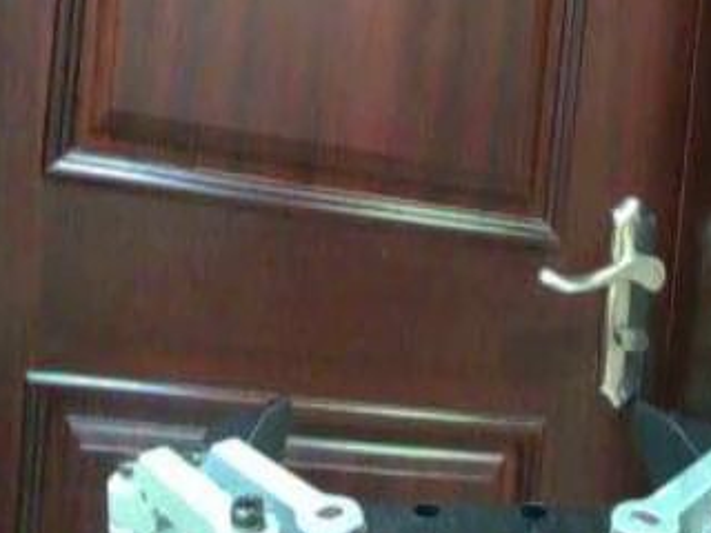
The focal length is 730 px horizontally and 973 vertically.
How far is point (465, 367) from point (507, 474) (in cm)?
7.9

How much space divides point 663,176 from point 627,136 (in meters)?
0.041

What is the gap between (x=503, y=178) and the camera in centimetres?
60.0

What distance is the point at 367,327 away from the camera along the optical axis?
0.601 metres

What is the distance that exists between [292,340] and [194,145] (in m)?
0.139

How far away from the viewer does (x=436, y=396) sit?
2.004 ft

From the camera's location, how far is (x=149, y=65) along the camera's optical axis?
0.571 meters

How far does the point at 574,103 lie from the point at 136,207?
14.14 inches

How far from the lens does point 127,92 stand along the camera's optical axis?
0.572 metres

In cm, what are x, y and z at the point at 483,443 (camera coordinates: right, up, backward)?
(11.0, -11.0, -61.7)

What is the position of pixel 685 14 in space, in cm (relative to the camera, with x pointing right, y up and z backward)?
(28.7, 16.4, -59.3)

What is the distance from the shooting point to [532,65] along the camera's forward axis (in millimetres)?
594

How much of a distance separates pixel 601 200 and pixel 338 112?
0.229 m

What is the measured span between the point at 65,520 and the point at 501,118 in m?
0.416

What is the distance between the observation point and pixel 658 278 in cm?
57.1

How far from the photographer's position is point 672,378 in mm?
595

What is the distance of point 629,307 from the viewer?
1.947 feet

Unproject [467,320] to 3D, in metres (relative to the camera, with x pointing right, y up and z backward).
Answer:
(0.096, -0.033, -0.607)
